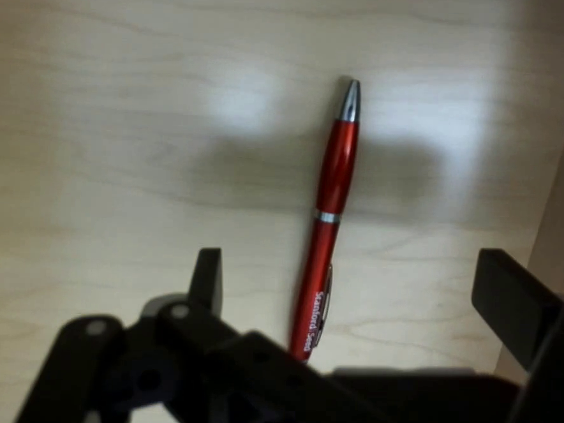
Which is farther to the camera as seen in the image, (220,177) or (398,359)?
(398,359)

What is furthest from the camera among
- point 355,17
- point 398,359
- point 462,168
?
point 398,359

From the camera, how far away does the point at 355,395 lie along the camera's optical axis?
8.0 centimetres

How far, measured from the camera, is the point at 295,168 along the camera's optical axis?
0.630 ft

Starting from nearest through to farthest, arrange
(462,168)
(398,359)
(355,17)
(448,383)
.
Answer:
(448,383)
(355,17)
(462,168)
(398,359)

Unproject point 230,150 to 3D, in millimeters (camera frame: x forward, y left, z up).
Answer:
(189, 21, 25)

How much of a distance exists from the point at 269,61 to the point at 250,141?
0.031 meters

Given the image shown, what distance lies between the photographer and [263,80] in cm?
18.0

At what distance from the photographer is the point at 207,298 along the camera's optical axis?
0.125 m

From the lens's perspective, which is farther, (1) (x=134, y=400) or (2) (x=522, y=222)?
(2) (x=522, y=222)

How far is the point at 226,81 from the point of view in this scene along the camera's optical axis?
0.180 meters

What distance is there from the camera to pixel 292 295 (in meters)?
0.212

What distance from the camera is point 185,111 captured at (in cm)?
18.4

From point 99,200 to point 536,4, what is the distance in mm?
184

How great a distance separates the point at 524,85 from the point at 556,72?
12 mm

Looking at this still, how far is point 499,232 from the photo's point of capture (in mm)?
203

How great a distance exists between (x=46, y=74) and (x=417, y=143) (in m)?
0.148

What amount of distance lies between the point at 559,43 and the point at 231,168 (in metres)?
0.131

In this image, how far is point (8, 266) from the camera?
206 mm

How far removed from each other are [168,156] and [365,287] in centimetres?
10.3

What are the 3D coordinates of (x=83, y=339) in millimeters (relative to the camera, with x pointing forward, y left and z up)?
(101, 44, -28)

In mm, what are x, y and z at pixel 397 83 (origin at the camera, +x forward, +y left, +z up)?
(181, -44, 49)

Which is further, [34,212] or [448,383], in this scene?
[34,212]
